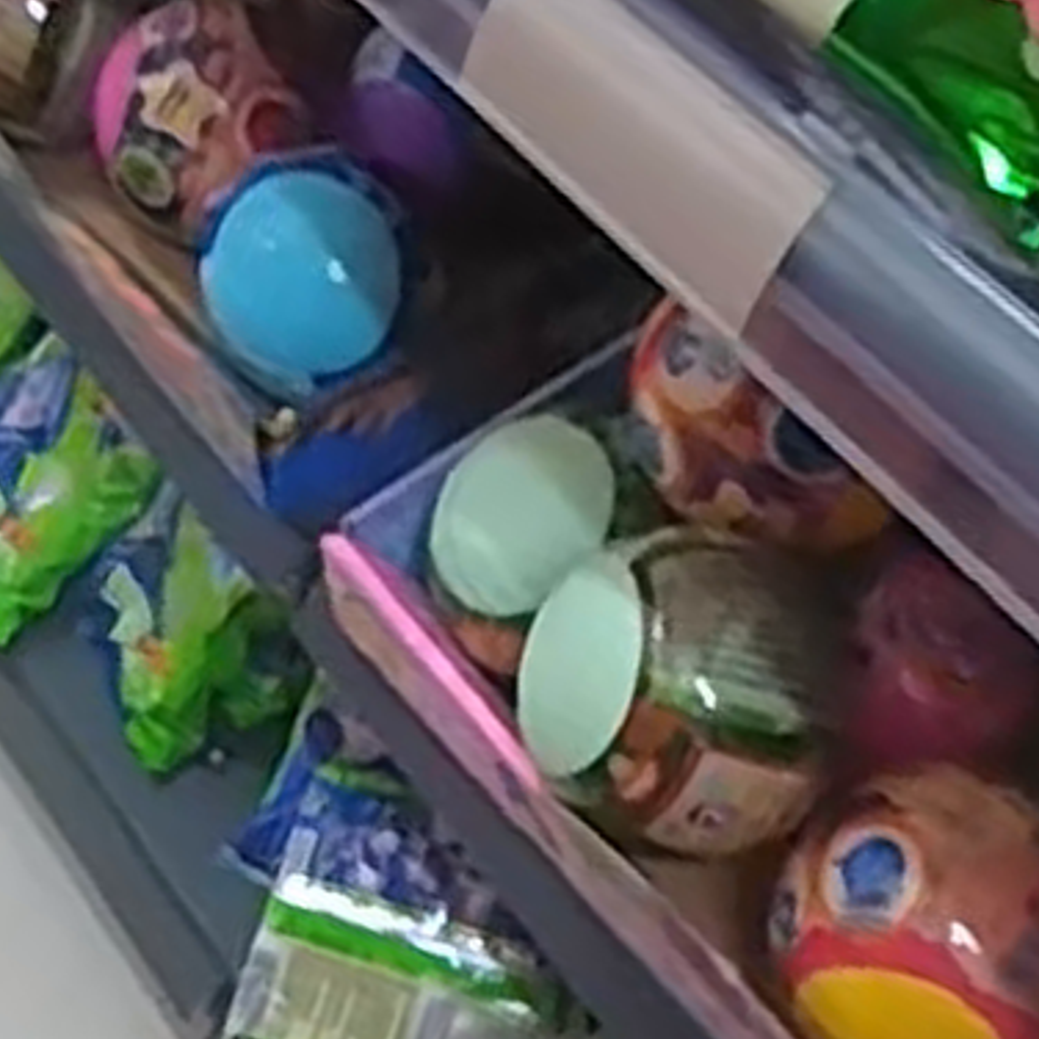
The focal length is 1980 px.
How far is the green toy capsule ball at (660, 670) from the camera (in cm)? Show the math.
Edge pixels: (514, 691), (847, 691)
Real size ≈ 9.2 cm
Size in pixels = 847 − 514 = 333 px
Depth = focal length × real size ÷ size in pixels = 1980 × 9.2 ÷ 333 = 54.7 cm
